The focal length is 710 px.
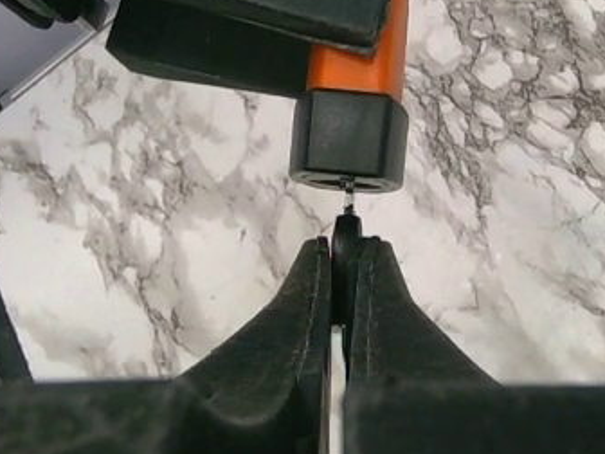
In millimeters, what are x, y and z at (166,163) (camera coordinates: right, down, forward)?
(-98, -47, 525)

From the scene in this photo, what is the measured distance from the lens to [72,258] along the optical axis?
0.524 meters

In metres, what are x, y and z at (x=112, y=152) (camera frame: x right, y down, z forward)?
(-0.143, -0.058, 0.551)

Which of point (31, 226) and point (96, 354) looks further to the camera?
point (31, 226)

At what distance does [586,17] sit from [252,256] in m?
0.265

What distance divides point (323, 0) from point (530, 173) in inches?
12.19

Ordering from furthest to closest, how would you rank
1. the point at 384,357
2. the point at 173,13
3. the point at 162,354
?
the point at 162,354, the point at 173,13, the point at 384,357

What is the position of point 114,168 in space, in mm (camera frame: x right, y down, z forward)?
(-139, -45, 543)

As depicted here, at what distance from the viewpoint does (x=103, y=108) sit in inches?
22.62

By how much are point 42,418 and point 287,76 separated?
5.76 inches

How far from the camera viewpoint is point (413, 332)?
0.310 ft

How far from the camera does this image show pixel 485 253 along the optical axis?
15.65 inches

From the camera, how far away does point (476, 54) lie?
452 mm

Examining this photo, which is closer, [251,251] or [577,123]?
[577,123]

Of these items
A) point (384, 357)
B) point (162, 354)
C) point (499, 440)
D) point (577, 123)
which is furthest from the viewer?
point (162, 354)

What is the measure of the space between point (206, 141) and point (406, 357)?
1.462 feet

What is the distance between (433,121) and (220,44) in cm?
28.6

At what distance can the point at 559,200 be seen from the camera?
0.391m

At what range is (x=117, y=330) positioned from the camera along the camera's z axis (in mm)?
482

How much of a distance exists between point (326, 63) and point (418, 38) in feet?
1.209

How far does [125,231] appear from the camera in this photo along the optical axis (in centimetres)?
51.4

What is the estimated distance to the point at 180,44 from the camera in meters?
0.183

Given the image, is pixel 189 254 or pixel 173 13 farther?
pixel 189 254
